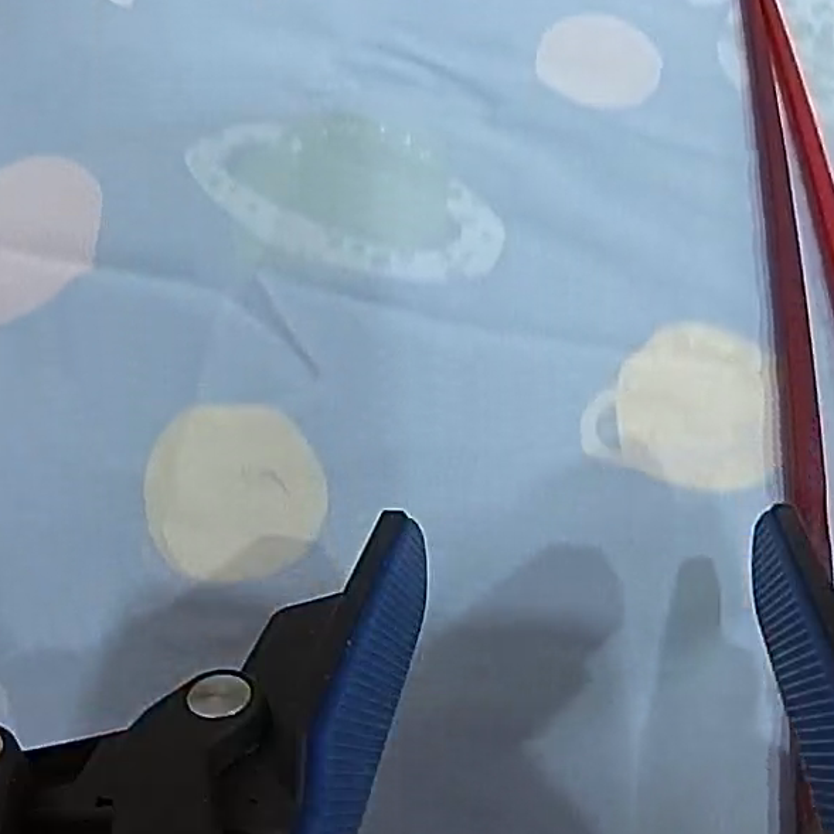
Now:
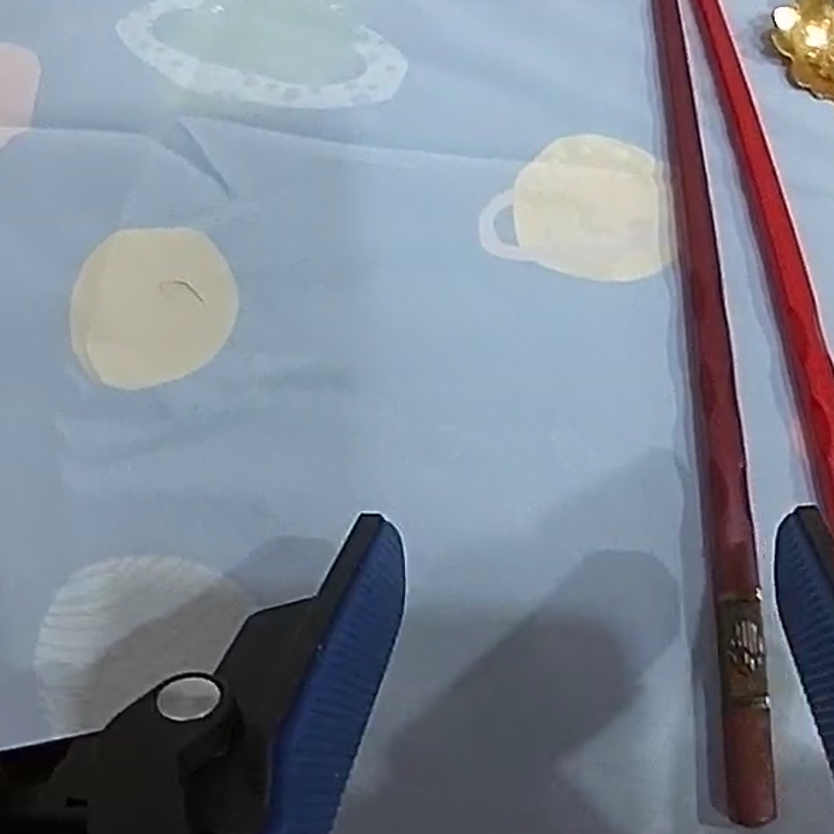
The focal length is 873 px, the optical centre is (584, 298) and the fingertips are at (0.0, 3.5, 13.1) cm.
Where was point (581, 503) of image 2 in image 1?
[670, 717]
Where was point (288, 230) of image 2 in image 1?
[377, 418]
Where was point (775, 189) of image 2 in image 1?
out of view
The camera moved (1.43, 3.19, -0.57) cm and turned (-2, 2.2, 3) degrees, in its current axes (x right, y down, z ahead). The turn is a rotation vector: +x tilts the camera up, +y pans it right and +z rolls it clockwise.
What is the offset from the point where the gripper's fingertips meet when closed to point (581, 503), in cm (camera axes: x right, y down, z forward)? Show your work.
Same point in image 1: (670, 717)
Lens distortion: too large to triangulate
Estimated depth ~ 14.4 cm
Right of the camera = (x - centre x) * depth / focal length = (581 - 584) * 14.4 / 873 = 0.0 cm
Down from the camera = (y - centre y) * depth / focal length = (503 - 298) * 14.4 / 873 = 3.4 cm
From the fingertips = (right, down, depth) - fingertips = (0.0, 3.4, 14.4) - (0.0, 3.5, 13.1) = (0.0, -0.1, 1.3) cm
If I closed now, would that point be between the fingertips? maybe
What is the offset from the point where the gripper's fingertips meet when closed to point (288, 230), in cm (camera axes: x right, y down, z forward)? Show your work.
Same point in image 1: (377, 418)
Lens distortion: small
Corrected for the turn = (377, 418) rotated by (2, -2.2, -3) degrees = (348, 400)
Shift in y = 400 - 230 = 170 px
Pixels from centre = 400 - 298 = 102 px
Depth = (focal length * move down - pixels from centre * move ahead) / shift = (873 * 3.19 - 102 * (-0.57)) / 170 = (2784.87 - (-58.14)) / 170 = 2843.01 / 170 = 16.7 cm
Right of the camera ~ -5.9 cm
Down from the camera ~ -1.4 cm
From the fingertips = (right, down, depth) - fingertips = (-5.9, -1.4, 16.7) - (0.0, 3.5, 13.1) = (-5.9, -4.9, 3.6) cm
If I closed now, would that point be between the fingertips? no
